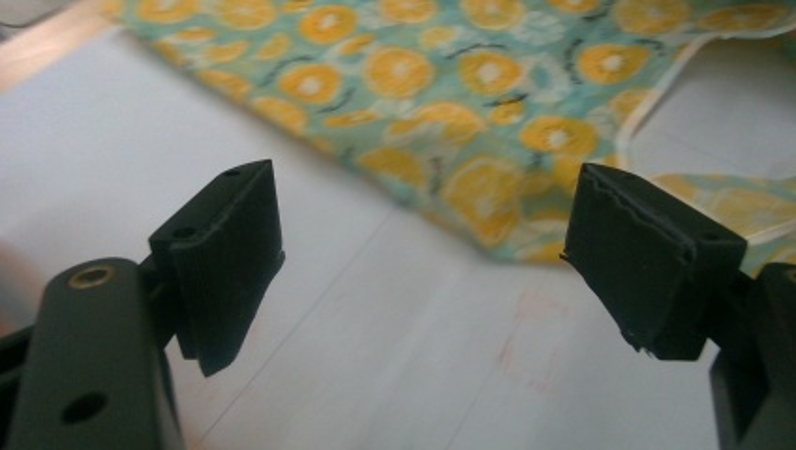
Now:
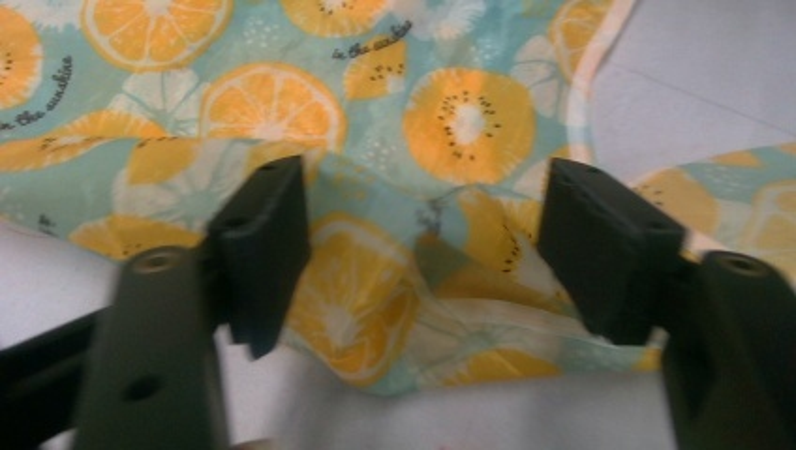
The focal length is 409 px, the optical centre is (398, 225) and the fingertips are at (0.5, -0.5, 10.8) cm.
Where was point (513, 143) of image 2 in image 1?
[583, 148]
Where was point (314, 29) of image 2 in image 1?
[474, 91]
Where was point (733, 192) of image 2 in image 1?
[706, 186]
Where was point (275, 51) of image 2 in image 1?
[454, 98]
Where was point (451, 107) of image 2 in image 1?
[548, 131]
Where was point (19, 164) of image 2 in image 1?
[335, 123]
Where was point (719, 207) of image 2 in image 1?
[697, 190]
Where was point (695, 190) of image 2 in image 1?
[685, 182]
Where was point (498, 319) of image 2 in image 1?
[559, 230]
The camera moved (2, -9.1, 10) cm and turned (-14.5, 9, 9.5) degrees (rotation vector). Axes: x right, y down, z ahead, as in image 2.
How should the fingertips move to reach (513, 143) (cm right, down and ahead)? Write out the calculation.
In image 1: (583, 148)
Lens distortion: small
With the camera's turn undone = (583, 148) rotated by (14.5, -9, -9.5) degrees = (499, 15)
Disparity in y = 15 − 143 = -128 px
Pixels from centre = 15 − 225 = -210 px
Depth = (focal length × move down − pixels from centre × move ahead) / disparity = (409 × (-9.1) − (-210) × 10) / (-128) = (-3721.9 − (-2100)) / (-128) = -1621.9 / (-128) = 12.7 cm
Right of the camera = (x − centre x) × depth / focal length = (513 − 398) × 12.7 / 409 = 3.6 cm
Down from the camera = (y − centre y) × depth / focal length = (143 − 225) × 12.7 / 409 = -2.5 cm
Offset = (right, down, depth) − fingertips = (3.6, -2.5, 12.7) − (0.5, -0.5, 10.8) = (3.1, -2.0, 1.9) cm
If I closed now, would that point be between the fingertips? no
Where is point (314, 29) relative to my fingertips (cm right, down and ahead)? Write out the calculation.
In image 1: (474, 91)
Lens distortion: small
With the camera's turn undone = (474, 91) rotated by (14.5, -9, -9.5) degrees = (379, -41)
Disparity in y = -41 − 29 = -70 px
Pixels from centre = -41 − 225 = -266 px
Depth = (focal length × move down − pixels from centre × move ahead) / disparity = (409 × (-9.1) − (-266) × 10) / (-70) = (-3721.9 − (-2660)) / (-70) = -1061.9 / (-70) = 15.2 cm
Right of the camera = (x − centre x) × depth / focal length = (314 − 398) × 15.2 / 409 = -3.1 cm
Down from the camera = (y − centre y) × depth / focal length = (29 − 225) × 15.2 / 409 = -7.3 cm
Offset = (right, down, depth) − fingertips = (-3.1, -7.3, 15.2) − (0.5, -0.5, 10.8) = (-3.6, -6.8, 4.4) cm
If I closed now, would that point be between the fingertips? no
